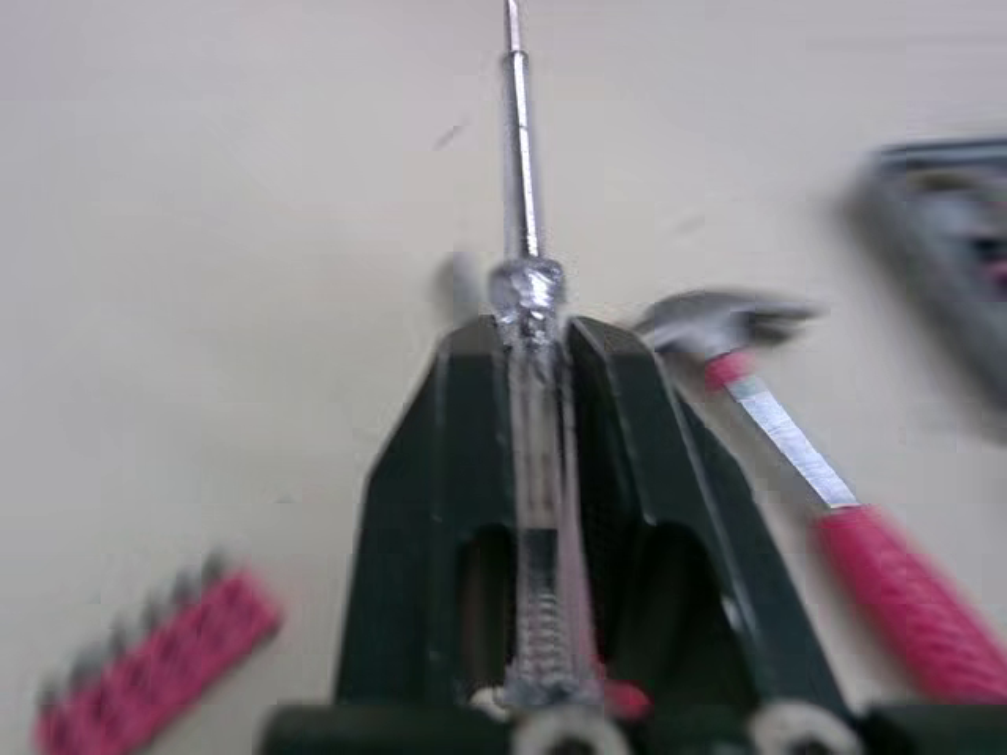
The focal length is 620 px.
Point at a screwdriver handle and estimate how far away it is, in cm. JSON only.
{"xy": [946, 645], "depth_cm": 13.3}
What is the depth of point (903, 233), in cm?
21.7
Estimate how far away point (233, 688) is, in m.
0.131
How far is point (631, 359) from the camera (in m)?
0.075
